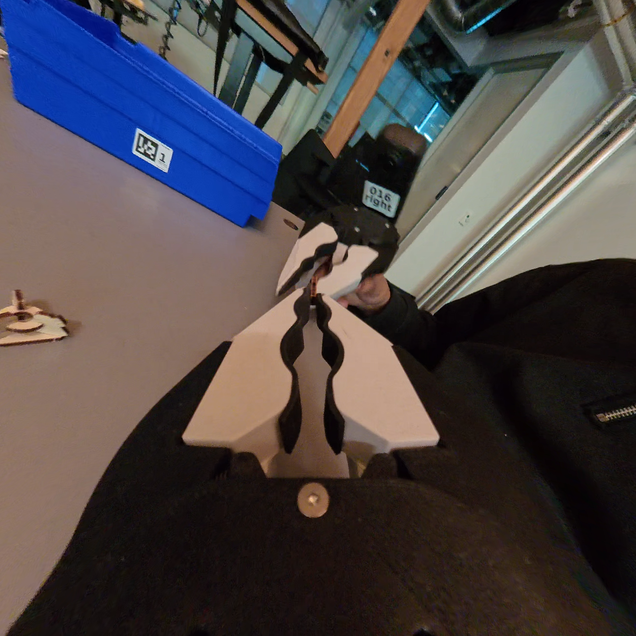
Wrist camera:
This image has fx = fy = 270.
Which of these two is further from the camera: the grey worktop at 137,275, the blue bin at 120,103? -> The blue bin
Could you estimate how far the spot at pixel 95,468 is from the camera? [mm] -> 121 mm
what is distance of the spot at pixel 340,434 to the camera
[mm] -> 73 mm
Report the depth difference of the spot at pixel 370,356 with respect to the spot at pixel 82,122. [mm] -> -214 mm
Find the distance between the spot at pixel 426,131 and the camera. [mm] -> 4209 mm
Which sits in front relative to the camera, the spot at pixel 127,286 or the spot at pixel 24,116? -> The spot at pixel 127,286
